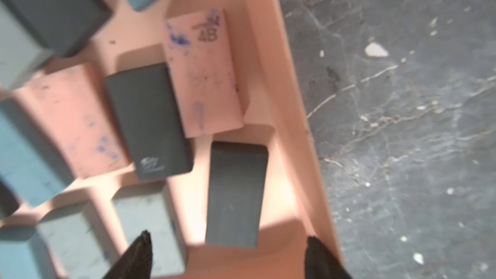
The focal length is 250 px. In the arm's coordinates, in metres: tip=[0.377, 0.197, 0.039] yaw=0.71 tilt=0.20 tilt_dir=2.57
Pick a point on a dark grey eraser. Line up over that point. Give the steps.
Dark grey eraser: pixel (234, 195)
Where the gripper would land: (236, 205)
Offset right in the picture ≈ -0.001 m
Offset up in the picture ≈ 0.005 m
Picture right, in the arm's axes = (cos(yaw), sin(yaw)) = (cos(0.71), sin(0.71)) = (0.758, 0.652)
Picture up, in the arm's axes = (-sin(yaw), cos(yaw)) = (-0.652, 0.758)
Move = offset right × picture right + offset up × picture up = -0.001 × (0.758, 0.652) + 0.005 × (-0.652, 0.758) = (-0.004, 0.003) m
Target = tip + move = (0.377, 0.197) + (-0.004, 0.003) = (0.373, 0.200) m
Distance to move = √((-0.004)² + 0.003²) = 0.005 m
Already lined up (within 0.02 m)? 0.005 < 0.02, so yes
